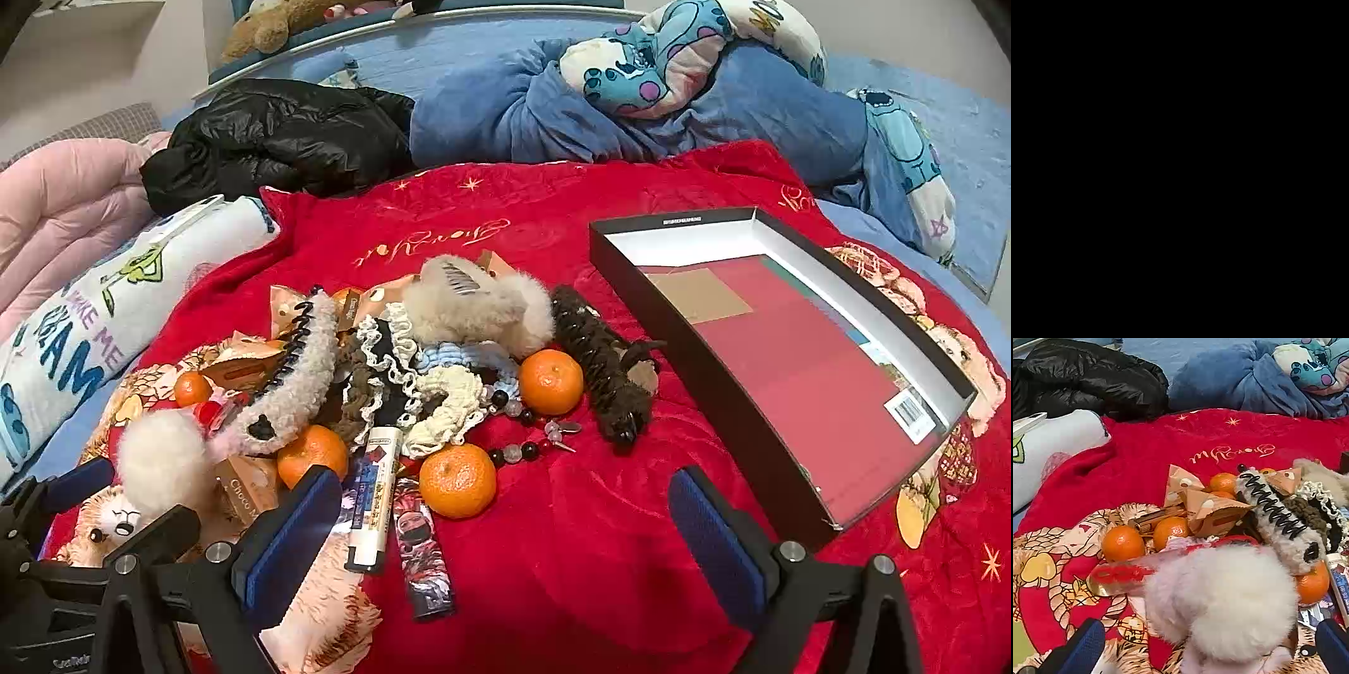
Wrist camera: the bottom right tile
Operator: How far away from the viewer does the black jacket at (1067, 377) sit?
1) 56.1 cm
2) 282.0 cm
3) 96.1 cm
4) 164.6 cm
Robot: 1) 56.1 cm
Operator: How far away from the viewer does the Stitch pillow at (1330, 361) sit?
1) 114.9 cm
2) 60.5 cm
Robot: 2) 60.5 cm
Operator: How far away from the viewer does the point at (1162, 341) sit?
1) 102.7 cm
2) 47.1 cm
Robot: 1) 102.7 cm
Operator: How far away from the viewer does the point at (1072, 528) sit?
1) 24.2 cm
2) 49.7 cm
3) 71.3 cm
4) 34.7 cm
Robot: 1) 24.2 cm
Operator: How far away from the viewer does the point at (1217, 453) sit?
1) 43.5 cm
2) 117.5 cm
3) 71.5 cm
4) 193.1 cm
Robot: 1) 43.5 cm
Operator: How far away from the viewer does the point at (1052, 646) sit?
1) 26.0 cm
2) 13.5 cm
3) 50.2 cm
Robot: 2) 13.5 cm
